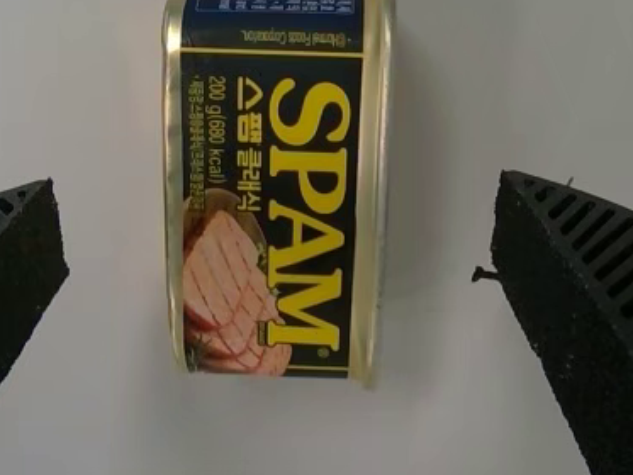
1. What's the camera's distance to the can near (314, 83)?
146 millimetres.
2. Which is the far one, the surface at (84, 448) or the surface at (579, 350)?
The surface at (84, 448).
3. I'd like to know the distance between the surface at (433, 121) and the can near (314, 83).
66 millimetres.
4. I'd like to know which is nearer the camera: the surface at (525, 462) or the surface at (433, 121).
The surface at (433, 121).
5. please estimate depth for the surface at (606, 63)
197 millimetres.
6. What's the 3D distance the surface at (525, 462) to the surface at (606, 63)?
135 millimetres.
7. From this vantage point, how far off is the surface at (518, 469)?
232 millimetres.
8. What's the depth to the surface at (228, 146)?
150 millimetres.
